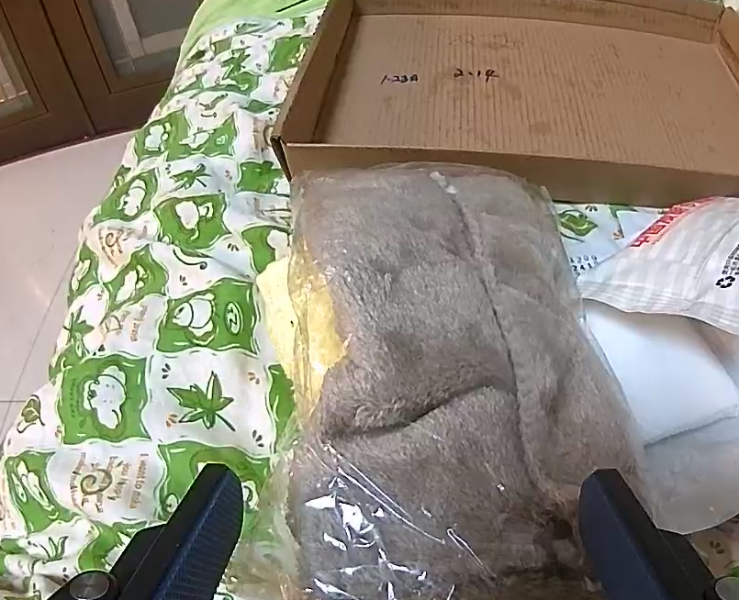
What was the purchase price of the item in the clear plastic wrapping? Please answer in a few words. The photo cannot show that.
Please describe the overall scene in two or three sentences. A plush, grey-brown item wrapped in clear plastic lies on a green and white patterned fabric, with something yellow beside it. An open cardboard box is behind it, and white items, including a printed plastic package, are to the right. Two dark gripper fingers are visible at the bottom of the view.
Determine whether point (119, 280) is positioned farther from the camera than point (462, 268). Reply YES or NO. YES.
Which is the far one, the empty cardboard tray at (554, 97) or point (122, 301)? The empty cardboard tray at (554, 97).
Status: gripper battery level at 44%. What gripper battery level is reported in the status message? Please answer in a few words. 44%
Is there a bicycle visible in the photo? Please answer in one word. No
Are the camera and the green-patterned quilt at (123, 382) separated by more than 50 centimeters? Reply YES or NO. NO.
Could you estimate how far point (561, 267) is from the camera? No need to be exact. 19 centimeters.
